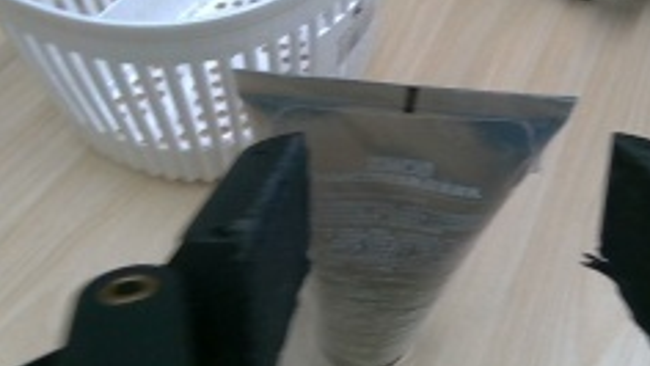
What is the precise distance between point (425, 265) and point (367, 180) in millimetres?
51

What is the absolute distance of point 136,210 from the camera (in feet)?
0.832

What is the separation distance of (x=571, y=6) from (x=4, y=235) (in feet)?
0.959

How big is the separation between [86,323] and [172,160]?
0.585ft

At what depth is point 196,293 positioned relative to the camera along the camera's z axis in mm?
74

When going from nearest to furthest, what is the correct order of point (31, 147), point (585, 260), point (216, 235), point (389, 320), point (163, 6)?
point (216, 235) < point (389, 320) < point (585, 260) < point (31, 147) < point (163, 6)

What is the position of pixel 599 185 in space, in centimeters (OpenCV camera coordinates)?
(12.4, 0.2, 25.8)

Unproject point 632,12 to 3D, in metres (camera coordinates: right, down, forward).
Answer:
(0.174, -0.096, 0.313)

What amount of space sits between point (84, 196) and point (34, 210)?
0.018 metres

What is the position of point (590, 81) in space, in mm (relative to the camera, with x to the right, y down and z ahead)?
(136, -52, 288)

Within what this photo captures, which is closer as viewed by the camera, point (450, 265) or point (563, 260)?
point (450, 265)

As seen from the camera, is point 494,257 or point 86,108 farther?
point 494,257

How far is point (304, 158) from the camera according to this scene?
0.096 metres

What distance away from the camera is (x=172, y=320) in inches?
2.53

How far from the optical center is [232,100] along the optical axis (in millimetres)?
205

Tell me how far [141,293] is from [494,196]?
7.7cm

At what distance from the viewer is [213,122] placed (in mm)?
215

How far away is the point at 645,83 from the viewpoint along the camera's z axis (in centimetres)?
28.8

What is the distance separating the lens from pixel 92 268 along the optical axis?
9.51 inches

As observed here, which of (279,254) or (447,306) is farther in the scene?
(447,306)

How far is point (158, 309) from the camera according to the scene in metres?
0.066

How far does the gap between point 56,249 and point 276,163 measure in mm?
186

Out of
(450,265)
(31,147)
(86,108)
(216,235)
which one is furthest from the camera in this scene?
(31,147)
